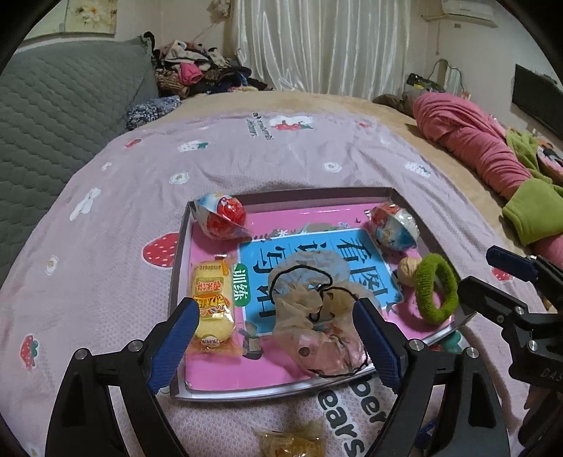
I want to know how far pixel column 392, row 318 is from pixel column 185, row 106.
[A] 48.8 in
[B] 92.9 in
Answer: A
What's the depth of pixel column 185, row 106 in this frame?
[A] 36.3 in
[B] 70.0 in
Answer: A
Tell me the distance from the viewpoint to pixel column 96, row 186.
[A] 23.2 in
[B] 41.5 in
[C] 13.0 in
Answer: C
